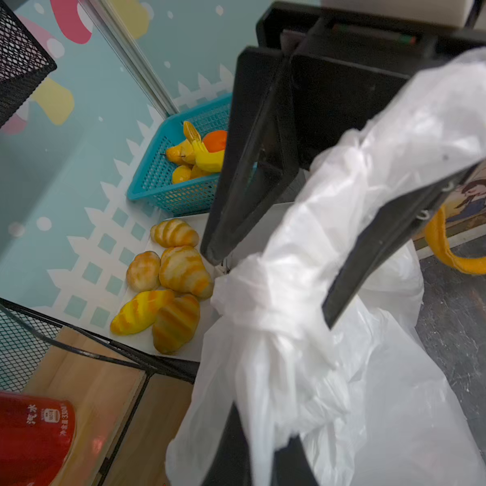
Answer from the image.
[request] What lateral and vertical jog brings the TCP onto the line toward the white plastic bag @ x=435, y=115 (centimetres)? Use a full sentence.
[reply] Depth aside, aligning with the white plastic bag @ x=435, y=115 needs a move of 4.7 centimeters right and 8.2 centimeters up.
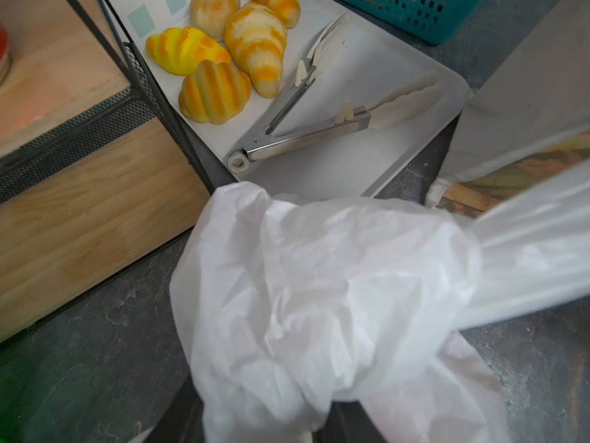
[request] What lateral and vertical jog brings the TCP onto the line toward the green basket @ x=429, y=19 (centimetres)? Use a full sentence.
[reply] Depth aside, aligning with the green basket @ x=429, y=19 needs a move of 20.2 centimeters right and 15.0 centimeters up.
